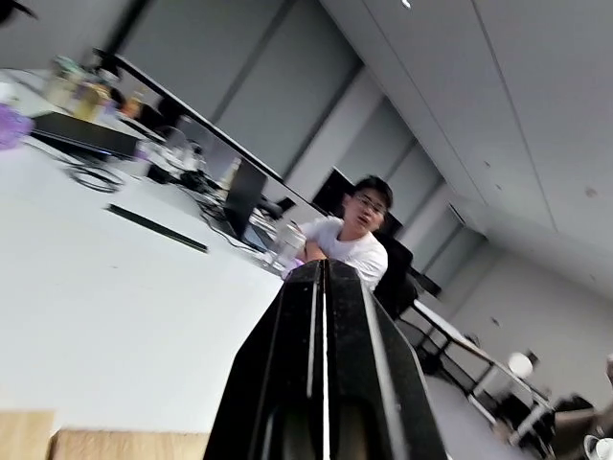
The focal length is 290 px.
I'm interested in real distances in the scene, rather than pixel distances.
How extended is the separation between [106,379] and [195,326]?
0.16 m

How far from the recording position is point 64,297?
33.5 cm

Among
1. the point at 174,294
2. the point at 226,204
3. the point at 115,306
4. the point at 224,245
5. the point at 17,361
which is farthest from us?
the point at 226,204

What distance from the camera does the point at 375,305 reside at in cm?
7.0

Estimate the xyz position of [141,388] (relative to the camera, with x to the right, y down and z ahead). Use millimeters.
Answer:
(-180, 143, 299)

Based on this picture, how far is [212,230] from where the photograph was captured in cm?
90.6

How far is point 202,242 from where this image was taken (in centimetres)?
76.2

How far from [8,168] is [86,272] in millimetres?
277

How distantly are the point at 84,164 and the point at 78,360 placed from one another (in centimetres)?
61.9

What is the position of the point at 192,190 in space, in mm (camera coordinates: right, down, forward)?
(-503, -237, 1170)

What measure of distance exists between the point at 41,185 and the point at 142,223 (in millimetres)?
170

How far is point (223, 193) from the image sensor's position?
1.38m

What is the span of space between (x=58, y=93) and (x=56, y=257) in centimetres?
88.6

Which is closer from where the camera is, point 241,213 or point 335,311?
point 335,311

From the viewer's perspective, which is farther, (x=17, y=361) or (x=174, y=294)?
(x=174, y=294)

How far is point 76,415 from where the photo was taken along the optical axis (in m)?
0.24

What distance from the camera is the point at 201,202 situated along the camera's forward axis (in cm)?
110.3

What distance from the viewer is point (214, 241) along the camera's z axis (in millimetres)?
834

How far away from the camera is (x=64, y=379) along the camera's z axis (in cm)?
25.7

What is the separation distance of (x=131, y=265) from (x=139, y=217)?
0.22 m

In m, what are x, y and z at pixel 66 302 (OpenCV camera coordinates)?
(-0.284, 0.060, 0.330)

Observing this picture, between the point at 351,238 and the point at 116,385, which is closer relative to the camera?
the point at 116,385

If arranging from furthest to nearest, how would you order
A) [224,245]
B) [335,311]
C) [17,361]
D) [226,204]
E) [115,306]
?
1. [226,204]
2. [224,245]
3. [115,306]
4. [17,361]
5. [335,311]
